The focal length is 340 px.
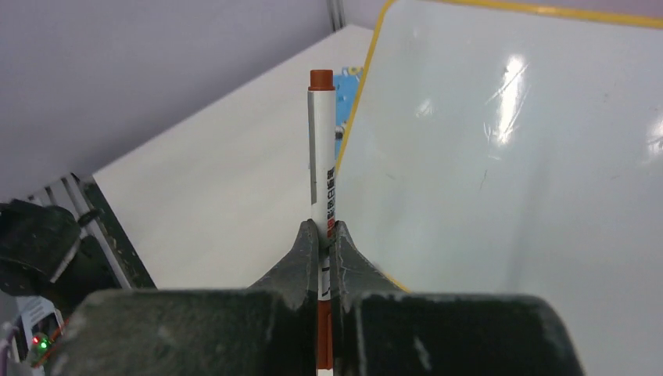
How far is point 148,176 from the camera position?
1.988ft

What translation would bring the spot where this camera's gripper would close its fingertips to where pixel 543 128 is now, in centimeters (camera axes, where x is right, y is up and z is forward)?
(16.7, 6.3, 11.0)

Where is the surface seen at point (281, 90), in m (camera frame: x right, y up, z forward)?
(-0.103, 0.211, 0.723)

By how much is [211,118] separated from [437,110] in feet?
1.722

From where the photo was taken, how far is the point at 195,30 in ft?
2.267

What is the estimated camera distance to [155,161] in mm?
634

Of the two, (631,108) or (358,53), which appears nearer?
(631,108)

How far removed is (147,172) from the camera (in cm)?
61.4

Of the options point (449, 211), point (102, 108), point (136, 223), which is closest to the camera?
point (449, 211)

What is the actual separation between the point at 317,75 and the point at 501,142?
22.0 cm

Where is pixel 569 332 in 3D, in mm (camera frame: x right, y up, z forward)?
(187, -112, 261)

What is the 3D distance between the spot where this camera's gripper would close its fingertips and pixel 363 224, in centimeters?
23.4

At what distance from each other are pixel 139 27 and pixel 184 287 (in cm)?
49.5

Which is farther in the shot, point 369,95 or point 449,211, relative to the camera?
point 369,95

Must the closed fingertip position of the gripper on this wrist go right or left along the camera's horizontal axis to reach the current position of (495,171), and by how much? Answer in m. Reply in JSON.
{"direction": "right", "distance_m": 0.142}

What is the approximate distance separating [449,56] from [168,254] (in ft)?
1.427

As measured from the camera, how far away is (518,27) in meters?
0.263

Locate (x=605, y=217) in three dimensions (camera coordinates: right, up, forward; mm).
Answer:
(198, -20, 240)

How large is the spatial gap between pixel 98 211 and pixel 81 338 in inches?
25.59

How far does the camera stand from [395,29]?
33.0 centimetres

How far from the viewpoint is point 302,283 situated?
0.260 feet

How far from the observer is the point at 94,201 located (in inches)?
23.19

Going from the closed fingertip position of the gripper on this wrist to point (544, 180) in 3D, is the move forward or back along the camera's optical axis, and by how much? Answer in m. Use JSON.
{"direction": "forward", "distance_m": 0.113}

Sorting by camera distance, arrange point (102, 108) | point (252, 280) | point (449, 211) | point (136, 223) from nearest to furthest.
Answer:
point (449, 211) → point (252, 280) → point (136, 223) → point (102, 108)

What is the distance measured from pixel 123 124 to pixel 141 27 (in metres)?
0.192

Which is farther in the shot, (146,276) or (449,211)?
(146,276)

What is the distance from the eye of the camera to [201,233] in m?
0.494
